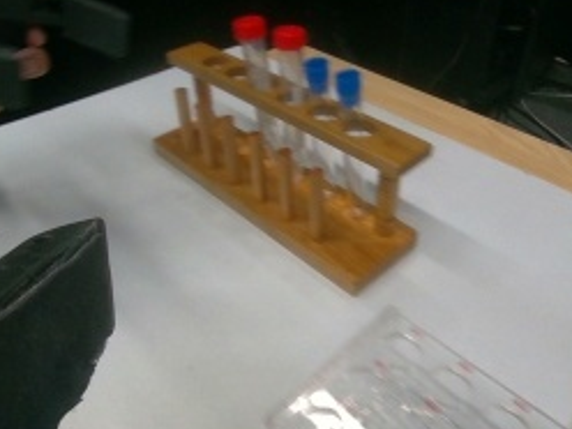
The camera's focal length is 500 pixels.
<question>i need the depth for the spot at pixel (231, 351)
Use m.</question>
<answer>0.293m</answer>
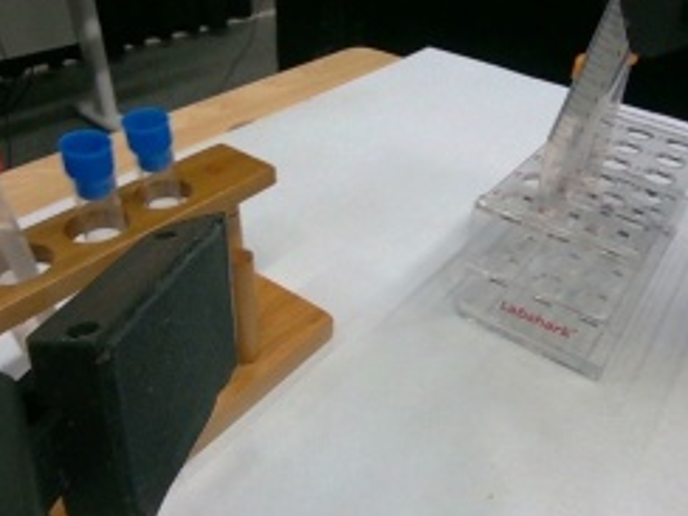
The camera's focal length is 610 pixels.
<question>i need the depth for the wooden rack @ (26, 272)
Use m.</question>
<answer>0.214m</answer>
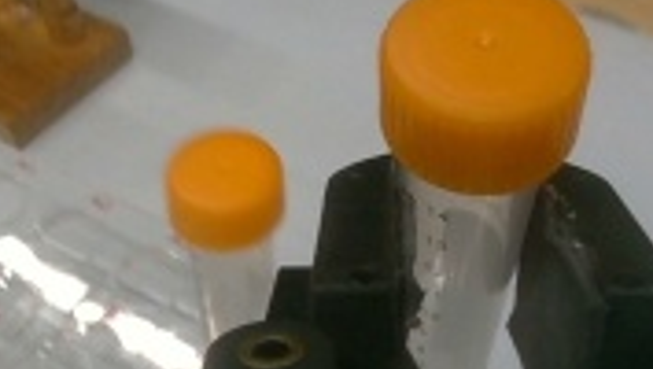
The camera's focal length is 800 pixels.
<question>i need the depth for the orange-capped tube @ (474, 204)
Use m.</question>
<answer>0.081m</answer>
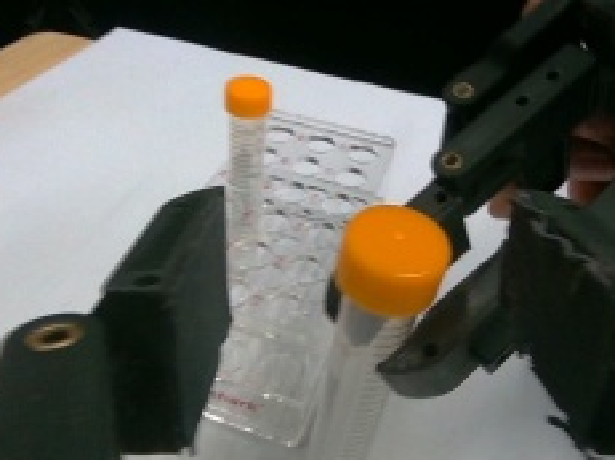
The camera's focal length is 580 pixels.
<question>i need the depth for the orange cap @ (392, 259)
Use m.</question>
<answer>0.109m</answer>
